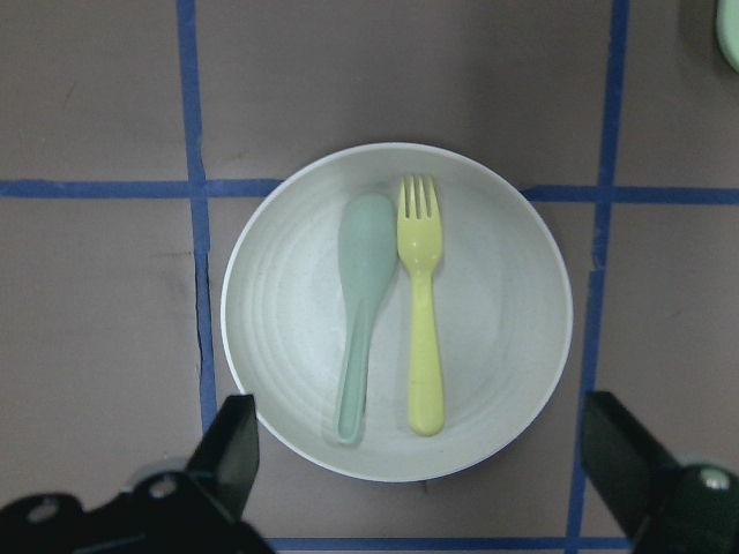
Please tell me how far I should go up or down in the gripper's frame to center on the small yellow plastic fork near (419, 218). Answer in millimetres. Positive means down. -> -39
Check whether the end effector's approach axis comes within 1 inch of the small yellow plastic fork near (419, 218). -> no
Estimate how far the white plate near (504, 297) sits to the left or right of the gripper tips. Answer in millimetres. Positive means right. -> 63
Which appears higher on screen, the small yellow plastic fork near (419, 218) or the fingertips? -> the small yellow plastic fork near (419, 218)
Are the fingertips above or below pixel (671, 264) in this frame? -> below
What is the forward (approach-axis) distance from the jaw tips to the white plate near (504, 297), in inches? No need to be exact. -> 7
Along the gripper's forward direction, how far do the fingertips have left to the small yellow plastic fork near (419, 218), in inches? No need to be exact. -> 6
